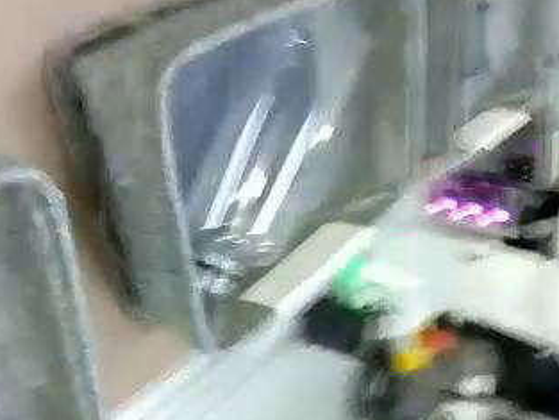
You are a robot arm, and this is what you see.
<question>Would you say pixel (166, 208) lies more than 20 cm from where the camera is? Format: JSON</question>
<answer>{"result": true}</answer>
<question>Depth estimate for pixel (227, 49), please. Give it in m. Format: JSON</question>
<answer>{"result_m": 0.501}</answer>
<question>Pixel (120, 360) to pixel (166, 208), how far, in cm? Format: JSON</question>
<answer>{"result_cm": 17.7}</answer>
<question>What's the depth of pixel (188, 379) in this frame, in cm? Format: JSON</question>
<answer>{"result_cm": 76.2}</answer>
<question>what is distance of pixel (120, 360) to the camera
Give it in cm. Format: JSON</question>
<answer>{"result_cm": 48.7}</answer>
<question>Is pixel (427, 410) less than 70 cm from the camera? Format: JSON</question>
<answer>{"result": false}</answer>
